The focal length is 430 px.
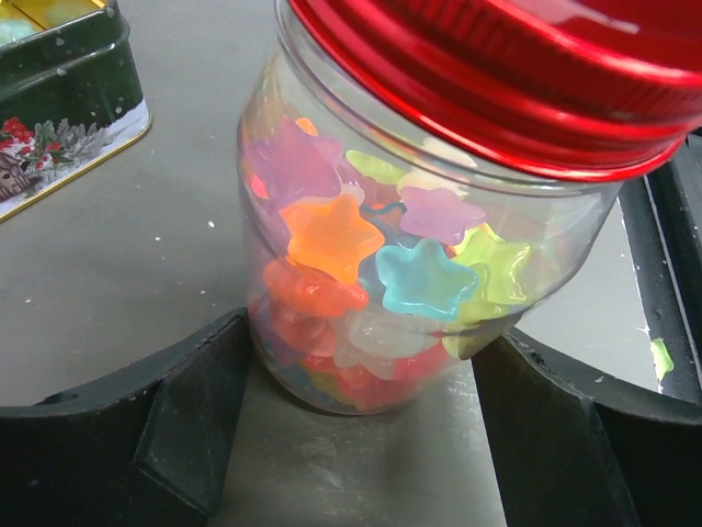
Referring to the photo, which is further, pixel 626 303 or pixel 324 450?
pixel 626 303

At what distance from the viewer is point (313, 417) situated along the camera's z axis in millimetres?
143

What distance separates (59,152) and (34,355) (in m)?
0.074

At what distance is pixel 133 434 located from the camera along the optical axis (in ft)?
0.237

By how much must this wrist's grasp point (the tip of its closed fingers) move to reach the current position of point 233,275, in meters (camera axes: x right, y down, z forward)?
(-0.048, -0.015, 0.014)

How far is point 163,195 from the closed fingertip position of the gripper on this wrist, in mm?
96

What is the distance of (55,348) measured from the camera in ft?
0.453

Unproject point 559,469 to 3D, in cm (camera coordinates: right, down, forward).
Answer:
(3.8, 3.9, 8.0)

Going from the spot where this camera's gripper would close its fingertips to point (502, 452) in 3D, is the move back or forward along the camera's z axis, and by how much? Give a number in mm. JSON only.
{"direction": "back", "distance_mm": 36}

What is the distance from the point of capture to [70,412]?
6.1 centimetres

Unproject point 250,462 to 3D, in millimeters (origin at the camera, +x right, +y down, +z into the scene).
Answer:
(-33, 62, 133)

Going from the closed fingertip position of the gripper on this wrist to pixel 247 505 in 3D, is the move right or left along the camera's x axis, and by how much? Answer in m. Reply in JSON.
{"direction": "left", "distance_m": 0.034}

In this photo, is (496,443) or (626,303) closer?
(496,443)

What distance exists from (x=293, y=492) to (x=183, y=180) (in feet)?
0.420

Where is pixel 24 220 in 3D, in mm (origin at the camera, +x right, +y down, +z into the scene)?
(-124, -16, 158)

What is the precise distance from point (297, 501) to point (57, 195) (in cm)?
14.4

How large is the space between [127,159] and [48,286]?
0.062 metres

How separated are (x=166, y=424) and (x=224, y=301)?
3.01 inches

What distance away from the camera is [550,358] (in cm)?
9.7

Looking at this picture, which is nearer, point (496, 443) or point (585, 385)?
point (585, 385)

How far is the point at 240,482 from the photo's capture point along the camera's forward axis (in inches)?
5.11

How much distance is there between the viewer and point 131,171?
0.177 metres

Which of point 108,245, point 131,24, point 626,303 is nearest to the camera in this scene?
point 108,245

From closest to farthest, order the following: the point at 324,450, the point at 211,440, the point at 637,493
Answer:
the point at 637,493 < the point at 211,440 < the point at 324,450

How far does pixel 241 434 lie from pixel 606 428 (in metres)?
0.108

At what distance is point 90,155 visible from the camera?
17.0 cm

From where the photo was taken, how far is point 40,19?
20.5 centimetres
